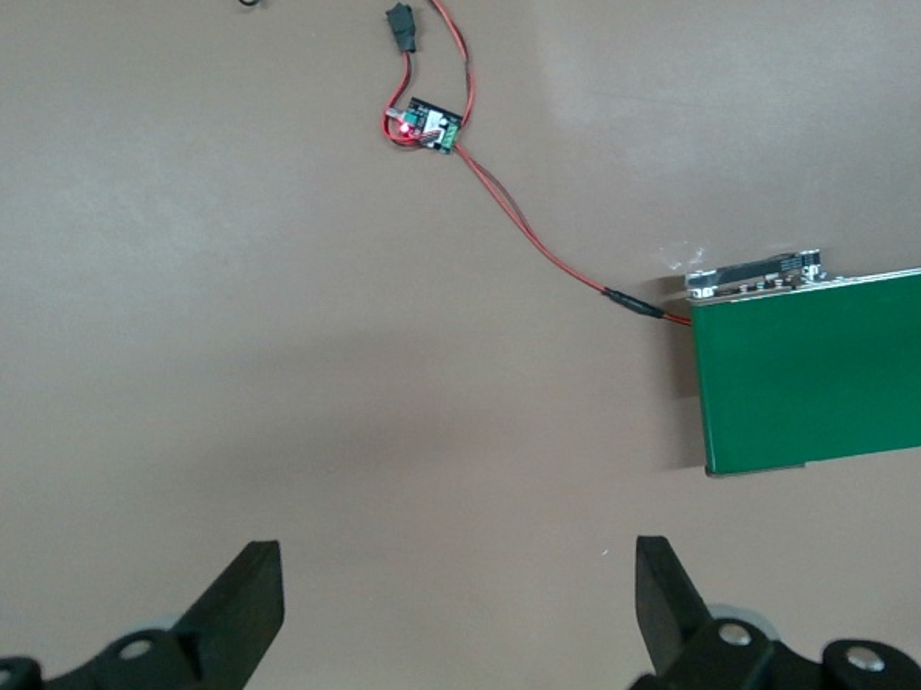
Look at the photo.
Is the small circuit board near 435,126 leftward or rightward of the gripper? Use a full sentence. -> In this image, the small circuit board near 435,126 sits on the gripper's left.
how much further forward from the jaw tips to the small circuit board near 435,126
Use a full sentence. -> Projected onto the approach axis, the distance from the fingertips to the small circuit board near 435,126 comes to 38 centimeters.
